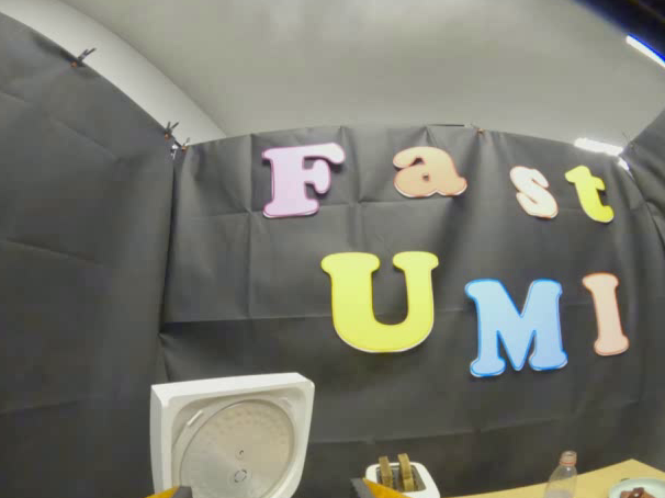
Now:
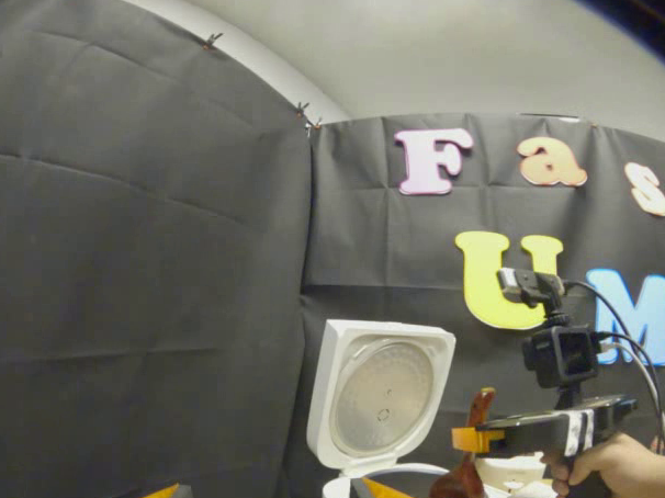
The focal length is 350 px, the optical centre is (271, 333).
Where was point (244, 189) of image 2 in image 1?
[93, 222]
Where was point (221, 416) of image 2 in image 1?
[88, 472]
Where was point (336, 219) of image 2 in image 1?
[196, 250]
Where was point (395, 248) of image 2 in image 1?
[258, 277]
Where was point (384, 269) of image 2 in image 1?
[247, 300]
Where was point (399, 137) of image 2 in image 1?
[267, 156]
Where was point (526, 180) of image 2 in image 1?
[400, 194]
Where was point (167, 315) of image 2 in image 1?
[11, 371]
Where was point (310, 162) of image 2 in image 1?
[171, 188]
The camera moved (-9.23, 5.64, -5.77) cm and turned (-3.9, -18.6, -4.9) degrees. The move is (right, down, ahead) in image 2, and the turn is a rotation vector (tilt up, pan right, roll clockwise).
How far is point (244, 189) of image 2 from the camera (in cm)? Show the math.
In image 1: (93, 222)
Lens distortion: too large to triangulate
Depth by eye: about 100.3 cm
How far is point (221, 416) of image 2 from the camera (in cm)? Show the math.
In image 1: (88, 472)
Lens distortion: too large to triangulate
Depth by eye: about 94.1 cm
